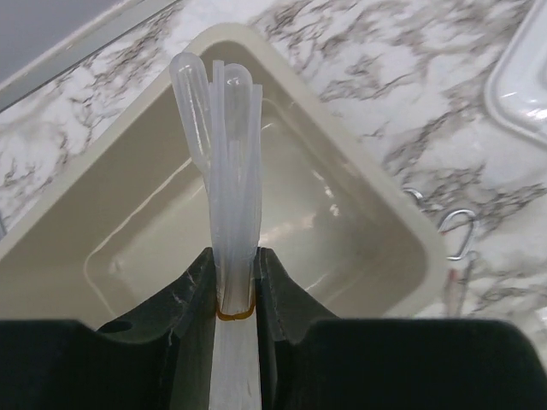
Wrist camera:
### What's the z-distance of pixel (485, 195) from the camera?
33.5 cm

### I'd like the distance from the camera to pixel (91, 49).
42.3 cm

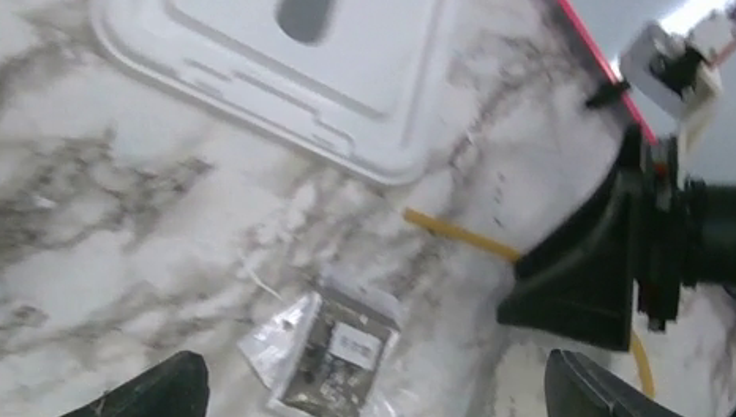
### What's the z-distance of pixel (316, 384) from the camera?
37.9 cm

### I'd like the distance from the camera to pixel (427, 237).
45.5 cm

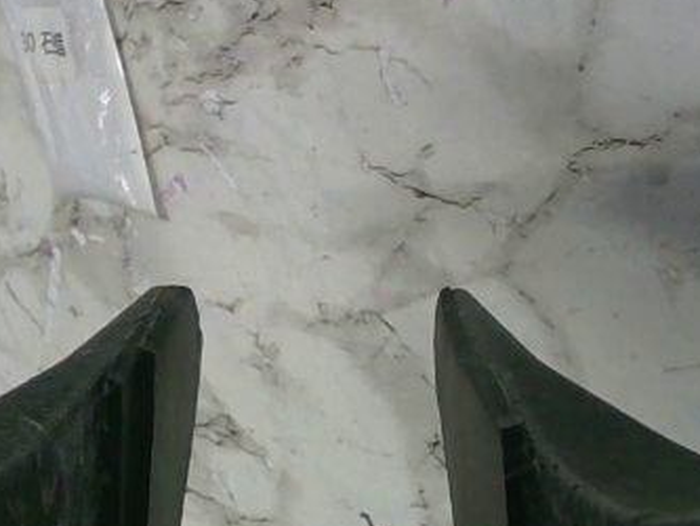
### What's the z-distance of pixel (474, 43) from the camera?
16.2 cm

### I'd like the distance from the camera to pixel (568, 282).
17.2 cm

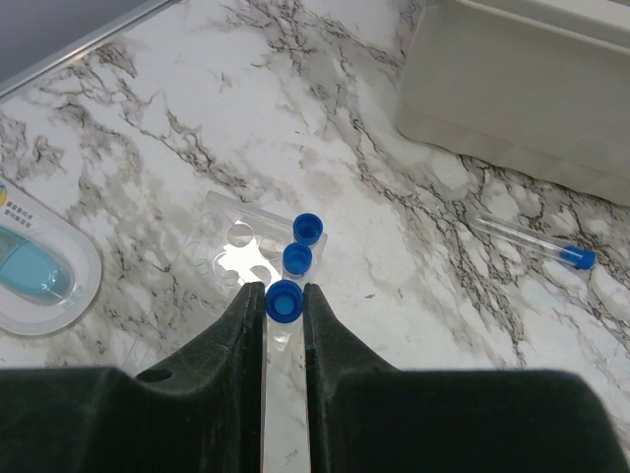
### What's the z-distance of pixel (549, 153) from the camera?
26.9 cm

### I'd like the distance from the camera to pixel (100, 82).
30.9 cm

